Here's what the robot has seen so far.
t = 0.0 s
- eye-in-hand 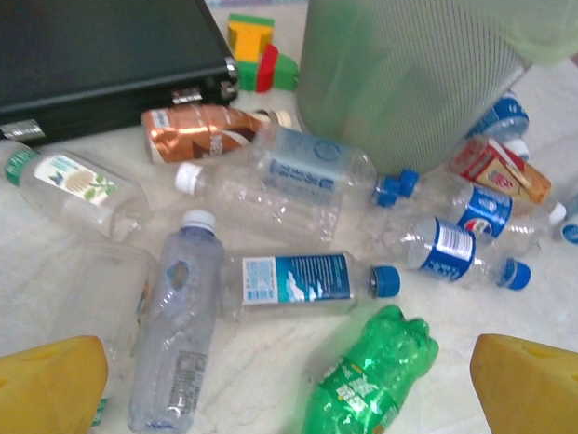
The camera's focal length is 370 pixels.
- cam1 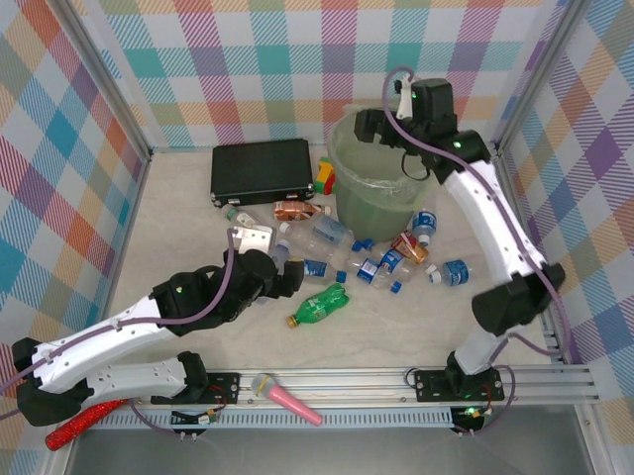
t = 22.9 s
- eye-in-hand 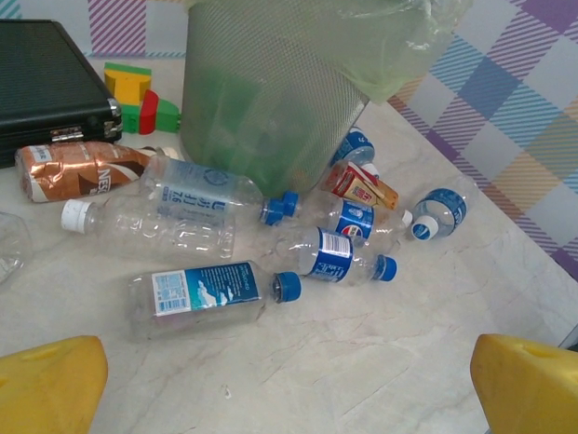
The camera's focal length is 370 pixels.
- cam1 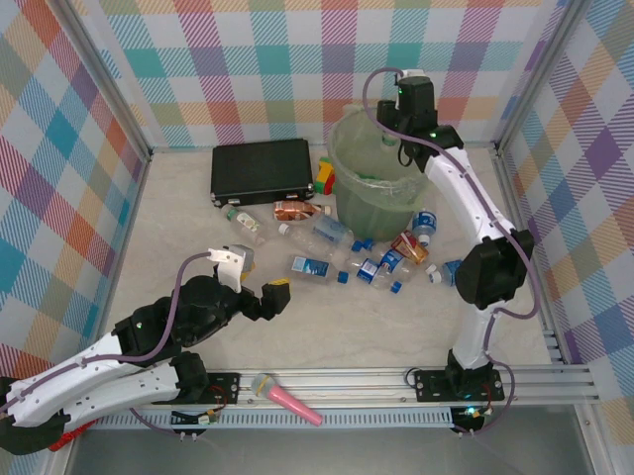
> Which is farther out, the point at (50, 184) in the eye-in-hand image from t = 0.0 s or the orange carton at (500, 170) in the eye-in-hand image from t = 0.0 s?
the orange carton at (500, 170) in the eye-in-hand image from t = 0.0 s
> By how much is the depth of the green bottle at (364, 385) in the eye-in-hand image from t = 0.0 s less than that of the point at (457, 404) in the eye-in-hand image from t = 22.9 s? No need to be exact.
119 millimeters
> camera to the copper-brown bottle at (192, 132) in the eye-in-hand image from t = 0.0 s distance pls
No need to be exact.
370 millimeters
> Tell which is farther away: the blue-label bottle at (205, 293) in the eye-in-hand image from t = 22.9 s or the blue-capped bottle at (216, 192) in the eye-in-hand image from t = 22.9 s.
the blue-capped bottle
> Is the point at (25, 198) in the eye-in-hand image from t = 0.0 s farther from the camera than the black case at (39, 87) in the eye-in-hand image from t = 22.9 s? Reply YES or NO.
NO
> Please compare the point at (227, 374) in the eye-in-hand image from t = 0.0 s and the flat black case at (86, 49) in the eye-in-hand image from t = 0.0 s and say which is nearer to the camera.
the point at (227, 374) in the eye-in-hand image from t = 0.0 s
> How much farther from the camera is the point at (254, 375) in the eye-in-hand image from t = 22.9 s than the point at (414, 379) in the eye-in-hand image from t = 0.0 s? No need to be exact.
51 millimeters
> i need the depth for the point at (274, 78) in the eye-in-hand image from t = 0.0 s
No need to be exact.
479 millimeters
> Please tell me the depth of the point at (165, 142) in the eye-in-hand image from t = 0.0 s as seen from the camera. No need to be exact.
363 millimeters
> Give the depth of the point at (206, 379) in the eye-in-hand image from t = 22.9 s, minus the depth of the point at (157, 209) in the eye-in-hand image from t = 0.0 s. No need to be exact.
-59 millimeters
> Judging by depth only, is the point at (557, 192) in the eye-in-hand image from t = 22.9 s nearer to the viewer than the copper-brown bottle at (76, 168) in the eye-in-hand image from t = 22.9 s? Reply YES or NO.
NO
